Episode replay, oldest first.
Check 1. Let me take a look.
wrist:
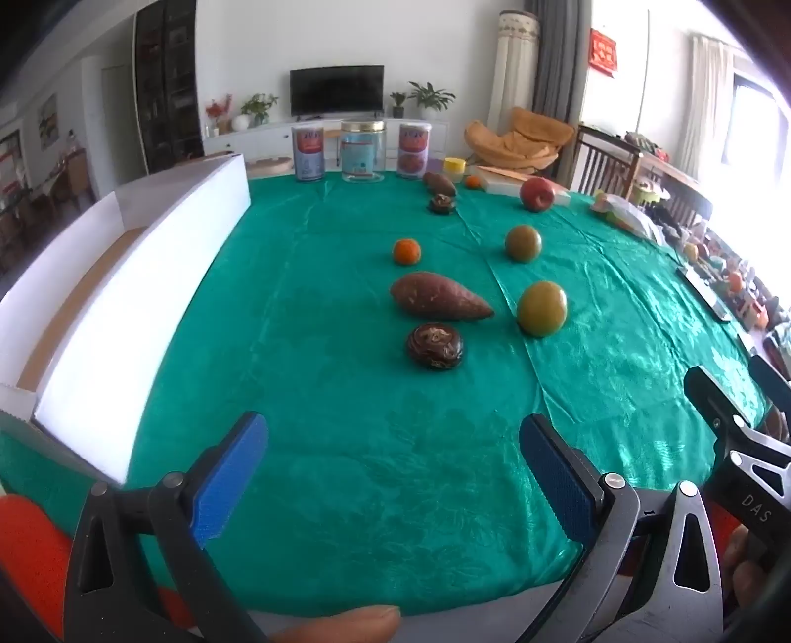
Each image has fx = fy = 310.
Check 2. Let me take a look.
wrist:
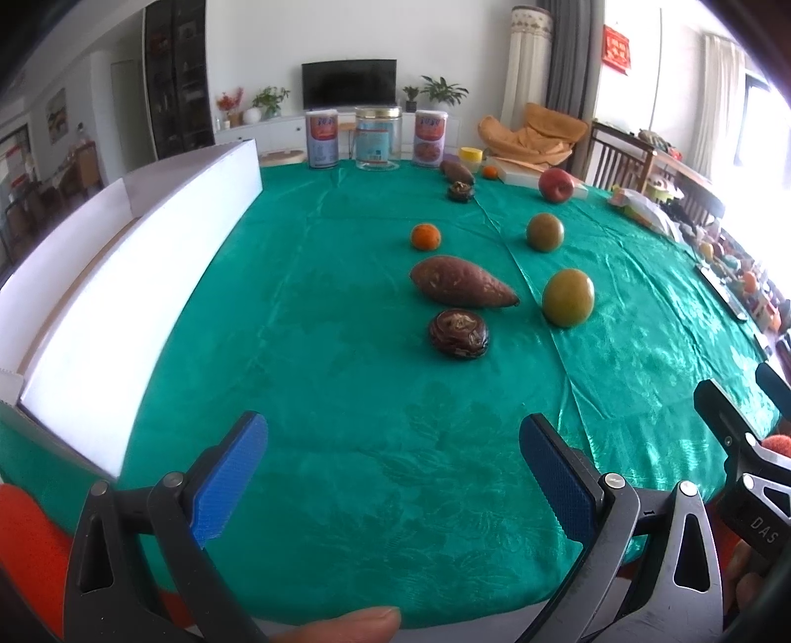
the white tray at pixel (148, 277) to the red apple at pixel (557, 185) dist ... 59 cm.
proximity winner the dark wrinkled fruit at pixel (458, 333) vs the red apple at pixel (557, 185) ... The dark wrinkled fruit.
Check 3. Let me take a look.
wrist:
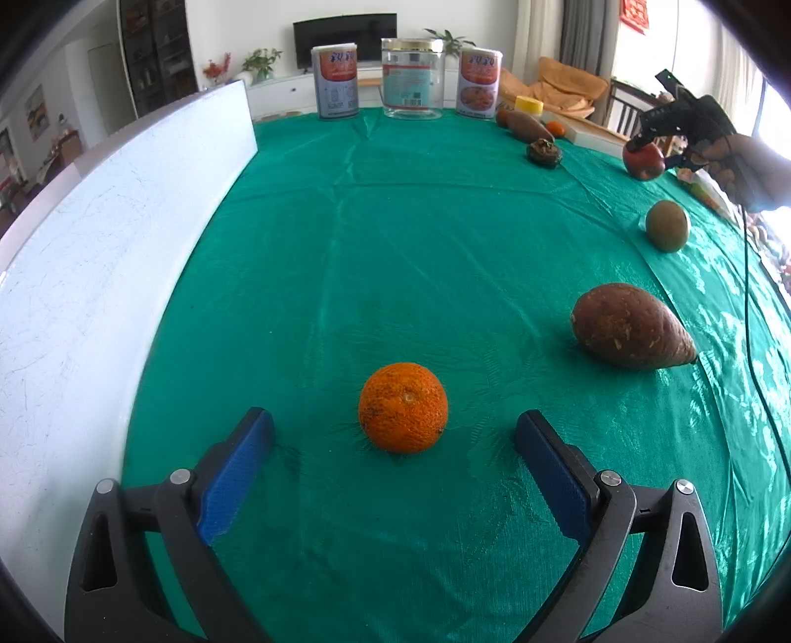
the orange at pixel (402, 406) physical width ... 3 cm.
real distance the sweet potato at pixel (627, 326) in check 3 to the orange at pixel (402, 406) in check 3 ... 10 cm.
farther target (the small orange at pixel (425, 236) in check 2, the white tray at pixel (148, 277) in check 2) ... The small orange.
